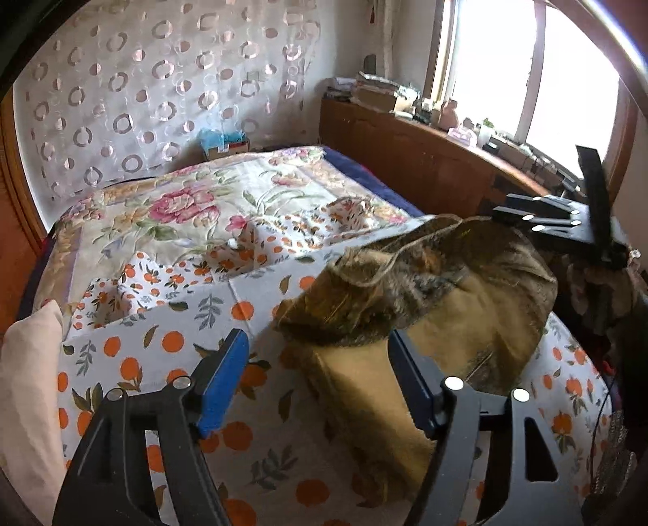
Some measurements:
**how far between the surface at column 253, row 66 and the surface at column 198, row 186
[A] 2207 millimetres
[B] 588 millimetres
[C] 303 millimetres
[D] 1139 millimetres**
[D]

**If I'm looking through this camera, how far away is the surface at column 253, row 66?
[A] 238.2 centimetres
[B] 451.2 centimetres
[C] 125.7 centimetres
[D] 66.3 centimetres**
[C]

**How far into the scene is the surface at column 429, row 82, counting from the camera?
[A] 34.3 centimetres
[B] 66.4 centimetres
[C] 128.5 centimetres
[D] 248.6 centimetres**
[C]

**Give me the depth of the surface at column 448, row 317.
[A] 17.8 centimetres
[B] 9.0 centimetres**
[A]

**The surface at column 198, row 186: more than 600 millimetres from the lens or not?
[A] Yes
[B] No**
[A]

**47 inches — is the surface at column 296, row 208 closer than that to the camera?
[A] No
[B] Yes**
[B]

